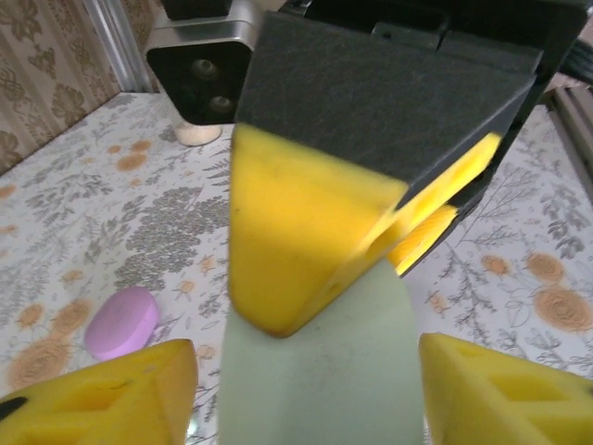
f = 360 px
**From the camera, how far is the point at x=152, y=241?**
36.4 centimetres.

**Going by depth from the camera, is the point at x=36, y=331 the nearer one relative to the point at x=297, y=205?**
No.

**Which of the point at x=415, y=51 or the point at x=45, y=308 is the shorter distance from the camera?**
The point at x=415, y=51.

